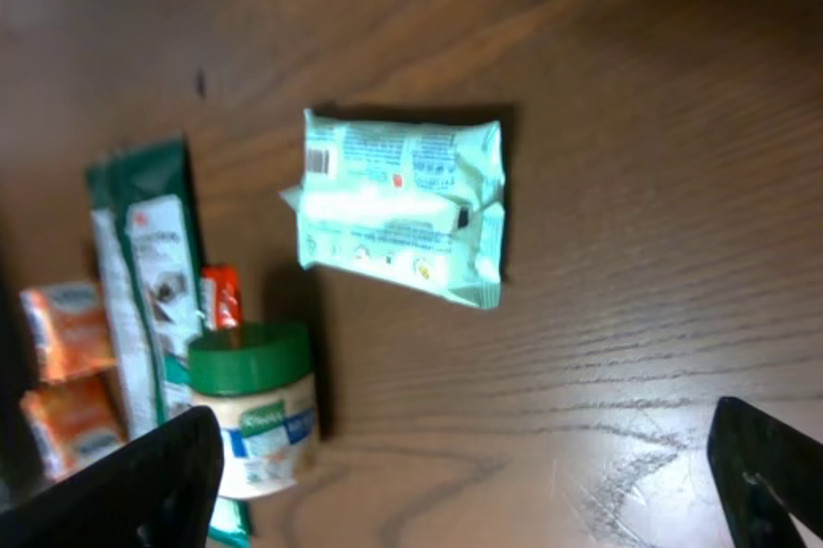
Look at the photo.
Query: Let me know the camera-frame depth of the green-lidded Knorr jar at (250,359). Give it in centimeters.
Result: 26.5
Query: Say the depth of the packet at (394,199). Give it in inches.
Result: 9.4
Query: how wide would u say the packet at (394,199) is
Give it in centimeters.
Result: 7.3
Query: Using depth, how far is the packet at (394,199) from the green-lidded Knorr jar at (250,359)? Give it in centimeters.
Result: 11.4
